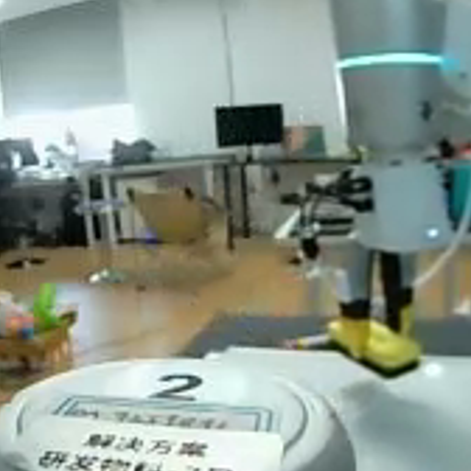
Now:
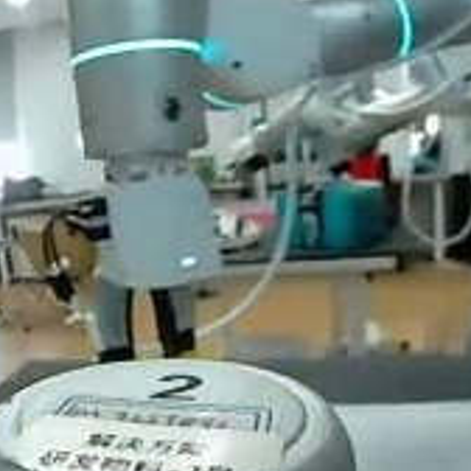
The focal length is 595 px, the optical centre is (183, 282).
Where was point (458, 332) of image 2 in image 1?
out of view
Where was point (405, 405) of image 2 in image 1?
out of view
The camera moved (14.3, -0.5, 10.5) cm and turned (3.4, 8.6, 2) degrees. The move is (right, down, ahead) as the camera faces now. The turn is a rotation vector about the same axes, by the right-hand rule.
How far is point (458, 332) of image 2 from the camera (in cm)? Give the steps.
Same point in image 1: out of view, so can't triangulate
Depth by eye ~ 288.6 cm
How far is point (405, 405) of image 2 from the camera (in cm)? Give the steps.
Same point in image 1: out of view, so can't triangulate
Depth by eye ~ 59.2 cm
